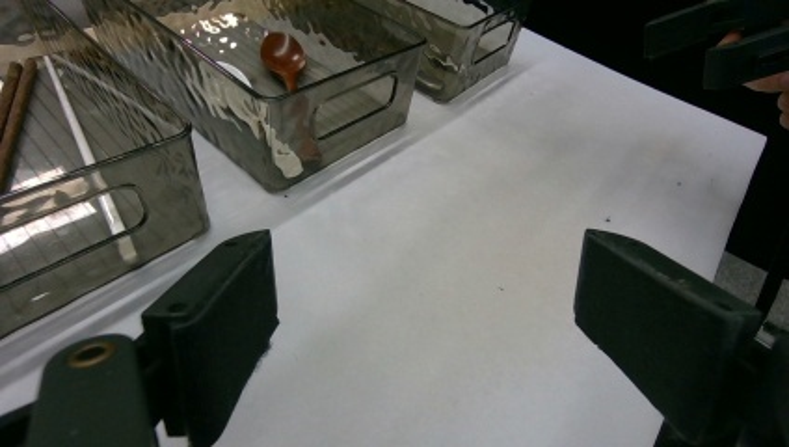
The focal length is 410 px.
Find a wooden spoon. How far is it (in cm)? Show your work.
Location: (283, 58)
Edge pixels: (271, 72), (299, 44)
Apparent span = sqrt((299 - 271)**2 + (72 - 44)**2) = 40 px
Real span ~ 3.6 cm
Depth = focal length * real span / apparent span = 410 * 3.6 / 40 = 36.9 cm
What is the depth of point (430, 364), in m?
0.22
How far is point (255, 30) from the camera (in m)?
0.43
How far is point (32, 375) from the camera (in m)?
0.18
